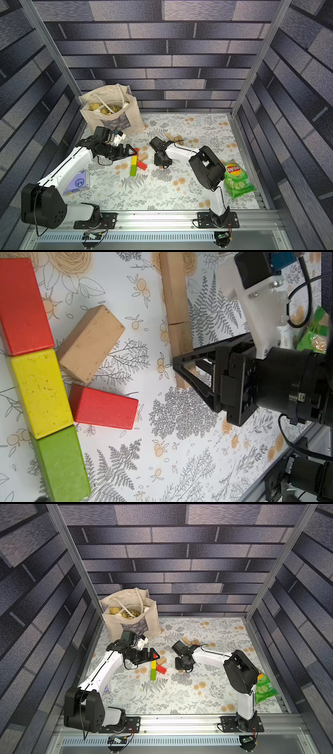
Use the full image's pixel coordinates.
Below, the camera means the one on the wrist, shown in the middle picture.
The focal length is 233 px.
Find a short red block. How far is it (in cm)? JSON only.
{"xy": [104, 406], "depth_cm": 20.6}
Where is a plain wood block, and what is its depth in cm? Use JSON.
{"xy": [91, 343], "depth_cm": 19.4}
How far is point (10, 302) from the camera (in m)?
0.16
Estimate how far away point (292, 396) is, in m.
0.20
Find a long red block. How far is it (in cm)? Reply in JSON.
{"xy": [15, 305], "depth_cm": 15.9}
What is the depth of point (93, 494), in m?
0.24
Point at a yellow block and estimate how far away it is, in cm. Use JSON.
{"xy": [42, 392], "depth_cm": 17.2}
